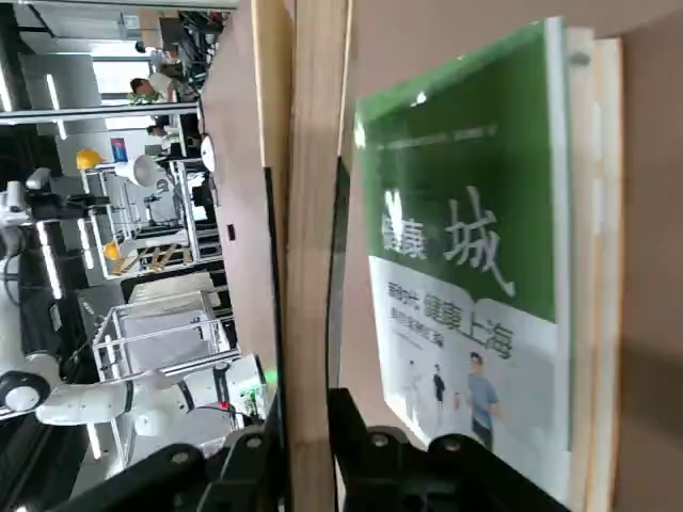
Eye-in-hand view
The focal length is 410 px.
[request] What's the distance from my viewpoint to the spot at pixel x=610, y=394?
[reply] About 19.1 centimetres
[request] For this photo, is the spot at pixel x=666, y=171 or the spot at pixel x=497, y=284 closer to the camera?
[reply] The spot at pixel x=666, y=171
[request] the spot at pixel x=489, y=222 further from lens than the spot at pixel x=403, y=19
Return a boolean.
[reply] False
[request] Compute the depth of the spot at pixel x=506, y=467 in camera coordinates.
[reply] About 9.6 centimetres
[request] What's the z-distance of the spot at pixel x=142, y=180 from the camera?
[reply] About 142.5 centimetres
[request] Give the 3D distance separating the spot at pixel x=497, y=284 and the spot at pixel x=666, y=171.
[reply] About 7.8 centimetres
